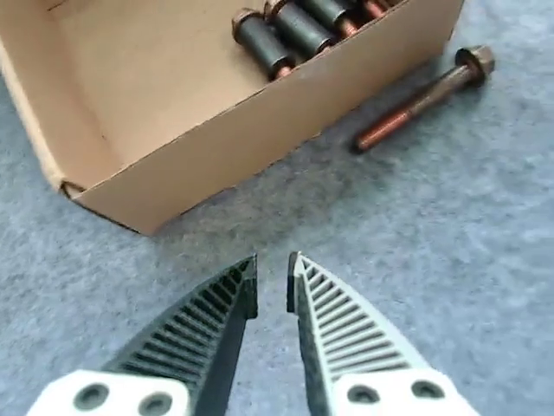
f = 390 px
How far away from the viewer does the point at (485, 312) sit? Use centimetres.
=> 16.4 centimetres
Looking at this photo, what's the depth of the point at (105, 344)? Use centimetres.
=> 18.6 centimetres
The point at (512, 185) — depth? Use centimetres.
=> 17.6 centimetres
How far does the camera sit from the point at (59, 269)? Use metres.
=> 0.203 metres
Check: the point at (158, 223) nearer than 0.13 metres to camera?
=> no
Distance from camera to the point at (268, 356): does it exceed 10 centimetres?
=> yes
